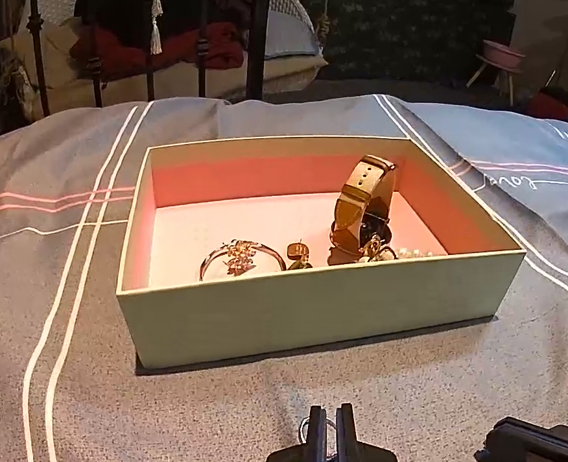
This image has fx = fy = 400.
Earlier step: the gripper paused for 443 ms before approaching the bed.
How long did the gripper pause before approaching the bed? 443 ms
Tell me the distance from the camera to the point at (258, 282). 6.1 in
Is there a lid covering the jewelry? No, it's uncovered.
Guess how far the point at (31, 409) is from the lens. 5.5 in
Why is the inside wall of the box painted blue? It's pink, not blue.
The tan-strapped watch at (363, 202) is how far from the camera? 8.7 in
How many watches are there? There is one watch.
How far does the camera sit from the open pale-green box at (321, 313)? 6.8 in
